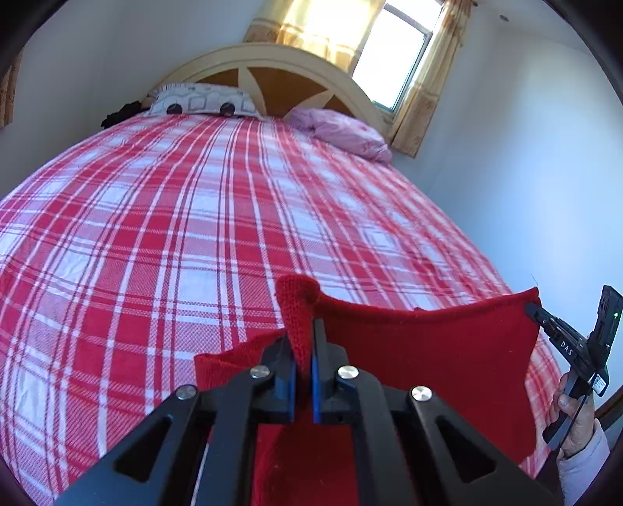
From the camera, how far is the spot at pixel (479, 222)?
Around 149.6 cm.

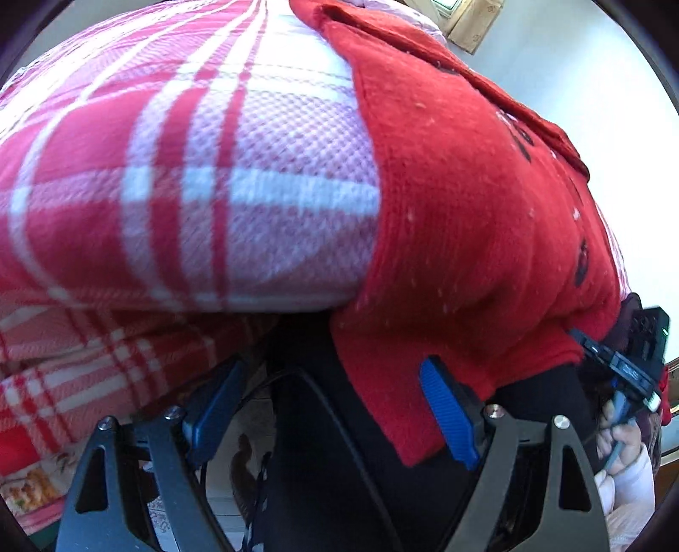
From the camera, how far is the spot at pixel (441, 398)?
Around 8.7 cm.

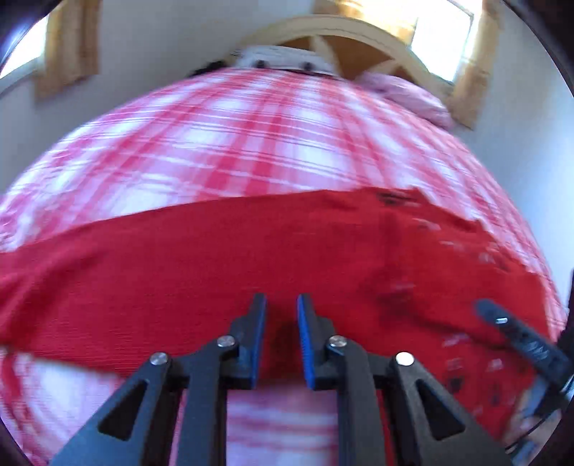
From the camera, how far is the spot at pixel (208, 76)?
Around 64.3 cm.

